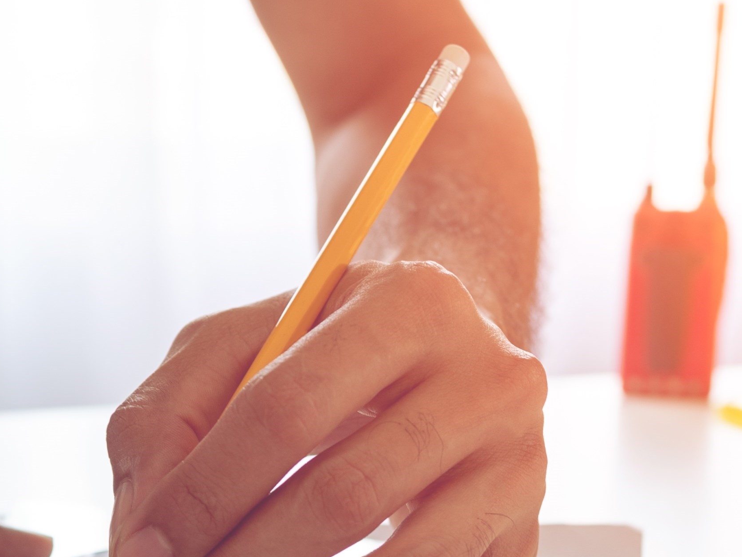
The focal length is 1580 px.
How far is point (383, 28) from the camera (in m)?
0.680
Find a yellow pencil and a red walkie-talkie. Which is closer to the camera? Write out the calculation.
Yellow pencil: at (313, 293), depth ≈ 38.9 cm
Red walkie-talkie: at (676, 278), depth ≈ 80.4 cm
Comparison: 38.9 < 80.4
Closer: yellow pencil
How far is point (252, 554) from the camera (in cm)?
36.2
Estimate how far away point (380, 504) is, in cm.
36.8
